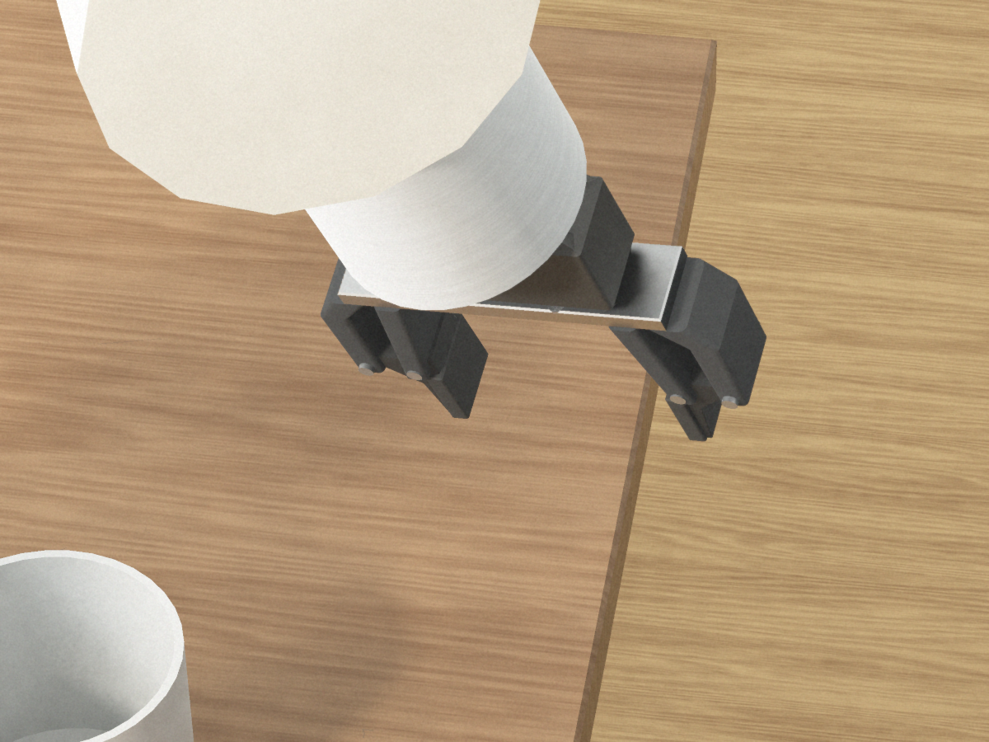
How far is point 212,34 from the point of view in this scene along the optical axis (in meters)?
0.96

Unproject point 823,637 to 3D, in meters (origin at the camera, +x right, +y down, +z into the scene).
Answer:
(0.204, 0.165, 2.685)

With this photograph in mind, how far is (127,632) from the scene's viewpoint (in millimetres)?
1427

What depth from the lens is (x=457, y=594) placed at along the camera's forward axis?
1.52 m

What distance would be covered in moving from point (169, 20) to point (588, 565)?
0.59 metres

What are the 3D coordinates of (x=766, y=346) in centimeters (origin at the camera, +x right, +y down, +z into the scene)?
(18.1, -1.6, 287.6)

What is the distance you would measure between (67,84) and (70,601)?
35.3 cm

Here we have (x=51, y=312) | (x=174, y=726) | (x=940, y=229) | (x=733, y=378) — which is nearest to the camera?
(x=733, y=378)

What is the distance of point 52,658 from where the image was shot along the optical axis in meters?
1.45

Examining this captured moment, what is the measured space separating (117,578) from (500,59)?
18.11 inches

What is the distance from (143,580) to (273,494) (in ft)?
0.52

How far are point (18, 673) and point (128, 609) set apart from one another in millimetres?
53

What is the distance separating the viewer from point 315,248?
5.412 feet

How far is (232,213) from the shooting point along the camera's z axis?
166.5 centimetres

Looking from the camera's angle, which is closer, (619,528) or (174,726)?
(174,726)

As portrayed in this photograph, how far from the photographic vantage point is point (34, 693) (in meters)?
1.46

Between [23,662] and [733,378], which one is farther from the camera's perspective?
[23,662]

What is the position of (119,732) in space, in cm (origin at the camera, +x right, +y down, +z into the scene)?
(-11.7, 11.3, 135.6)

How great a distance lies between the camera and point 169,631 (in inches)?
55.05

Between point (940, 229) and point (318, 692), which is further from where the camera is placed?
point (940, 229)

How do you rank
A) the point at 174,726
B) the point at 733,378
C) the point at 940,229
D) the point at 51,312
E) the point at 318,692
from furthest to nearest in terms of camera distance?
the point at 940,229 > the point at 51,312 > the point at 318,692 > the point at 174,726 > the point at 733,378

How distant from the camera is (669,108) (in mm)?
1706

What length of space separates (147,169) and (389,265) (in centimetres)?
12.0
